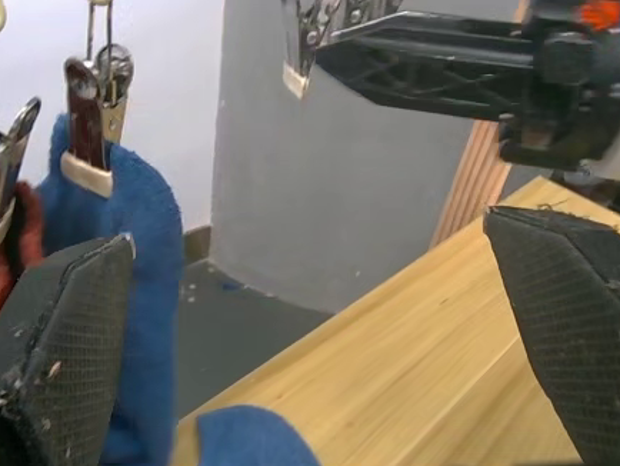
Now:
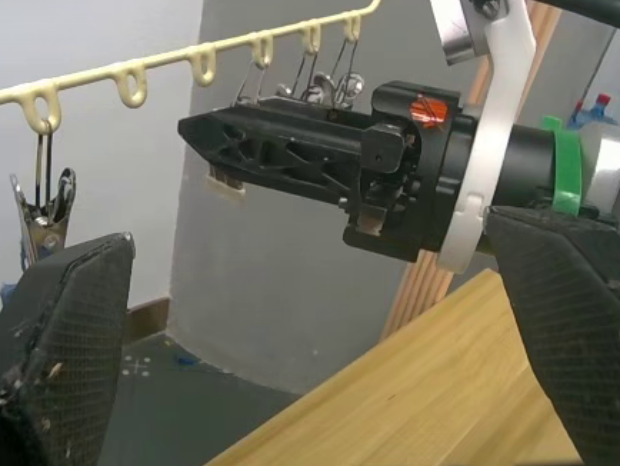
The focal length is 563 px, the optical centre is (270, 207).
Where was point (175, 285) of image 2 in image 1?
[216, 211]
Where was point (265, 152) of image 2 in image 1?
moved
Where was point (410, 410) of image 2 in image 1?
[462, 315]
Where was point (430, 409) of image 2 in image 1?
[483, 314]
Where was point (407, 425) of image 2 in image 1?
[460, 328]
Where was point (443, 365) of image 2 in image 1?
[494, 272]
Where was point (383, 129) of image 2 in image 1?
moved
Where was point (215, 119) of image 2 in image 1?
moved
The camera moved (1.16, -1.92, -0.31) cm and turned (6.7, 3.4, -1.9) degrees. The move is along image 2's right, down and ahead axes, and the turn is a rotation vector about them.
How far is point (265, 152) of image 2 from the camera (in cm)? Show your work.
Match in image 1: it moved, so can't triangulate
Estimated depth ≈ 19.8 cm
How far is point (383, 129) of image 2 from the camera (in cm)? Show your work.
Match in image 1: it moved, so can't triangulate
Estimated depth ≈ 17.8 cm
